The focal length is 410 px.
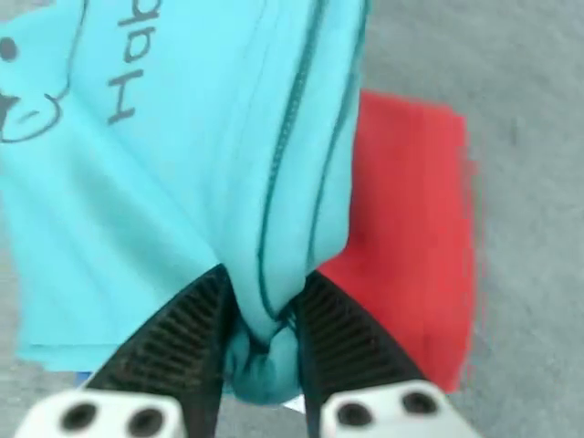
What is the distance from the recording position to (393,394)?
7.7 cm

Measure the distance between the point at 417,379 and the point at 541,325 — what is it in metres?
0.26

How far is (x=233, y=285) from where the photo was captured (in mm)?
120

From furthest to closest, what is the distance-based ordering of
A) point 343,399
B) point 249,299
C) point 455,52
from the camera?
1. point 455,52
2. point 249,299
3. point 343,399

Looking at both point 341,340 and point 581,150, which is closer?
point 341,340

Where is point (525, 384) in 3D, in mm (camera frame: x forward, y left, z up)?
(295, -169, -121)

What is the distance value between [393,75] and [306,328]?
0.21 m

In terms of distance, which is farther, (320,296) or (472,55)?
(472,55)

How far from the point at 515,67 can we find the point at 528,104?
2.7cm

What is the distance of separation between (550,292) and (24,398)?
35.0cm

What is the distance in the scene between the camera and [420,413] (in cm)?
7.6

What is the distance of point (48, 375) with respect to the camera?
247 mm

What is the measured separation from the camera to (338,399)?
75mm

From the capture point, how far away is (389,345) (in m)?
0.09

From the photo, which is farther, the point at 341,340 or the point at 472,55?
the point at 472,55

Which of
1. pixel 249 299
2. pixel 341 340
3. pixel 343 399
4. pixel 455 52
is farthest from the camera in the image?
pixel 455 52

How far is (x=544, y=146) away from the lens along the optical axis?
0.939 ft

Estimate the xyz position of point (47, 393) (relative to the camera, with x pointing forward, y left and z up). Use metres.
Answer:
(0.247, 0.143, -0.107)

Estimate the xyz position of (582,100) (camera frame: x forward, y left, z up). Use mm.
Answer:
(288, -206, 79)

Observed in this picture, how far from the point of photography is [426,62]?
0.27 m

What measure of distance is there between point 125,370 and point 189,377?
0.51 inches

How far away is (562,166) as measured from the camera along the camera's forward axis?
28.9 centimetres
